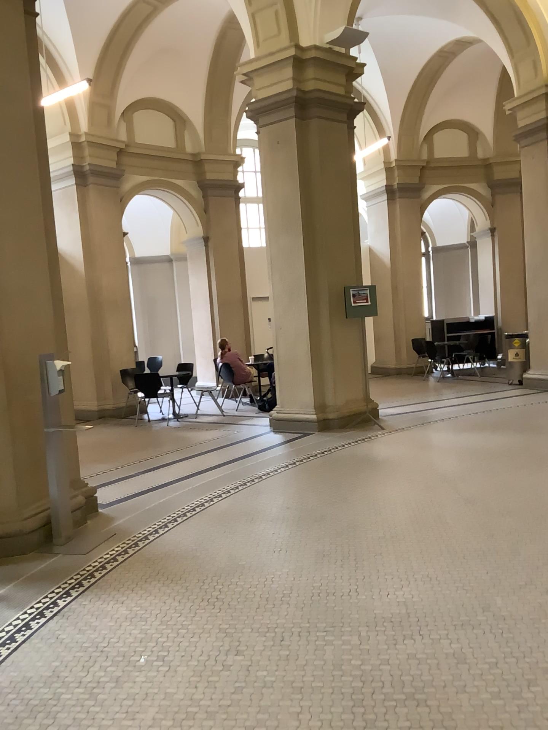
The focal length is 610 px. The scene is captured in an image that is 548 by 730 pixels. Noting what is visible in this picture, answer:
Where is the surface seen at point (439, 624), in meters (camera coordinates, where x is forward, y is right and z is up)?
(2.80, 0.76, -1.21)

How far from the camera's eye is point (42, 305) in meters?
4.45

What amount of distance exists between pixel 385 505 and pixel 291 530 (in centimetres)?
80

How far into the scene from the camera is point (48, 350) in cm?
443

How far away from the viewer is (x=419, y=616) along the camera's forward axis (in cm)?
289

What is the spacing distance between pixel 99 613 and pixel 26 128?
3339mm

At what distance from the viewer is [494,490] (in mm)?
4656

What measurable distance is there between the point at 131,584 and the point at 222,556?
0.60 meters

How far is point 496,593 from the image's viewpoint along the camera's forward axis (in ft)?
10.0

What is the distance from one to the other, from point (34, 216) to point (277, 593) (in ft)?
10.2

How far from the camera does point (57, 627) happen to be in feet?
9.99

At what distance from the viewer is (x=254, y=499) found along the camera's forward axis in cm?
494

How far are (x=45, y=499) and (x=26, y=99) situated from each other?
9.44 ft

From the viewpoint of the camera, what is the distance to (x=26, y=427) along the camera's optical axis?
4266 millimetres

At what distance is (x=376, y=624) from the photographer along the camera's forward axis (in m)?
2.84

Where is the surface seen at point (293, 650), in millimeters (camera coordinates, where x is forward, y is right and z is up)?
(2680, 83, -1268)

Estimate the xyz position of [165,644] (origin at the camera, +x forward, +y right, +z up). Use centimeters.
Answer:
(280, -50, -130)
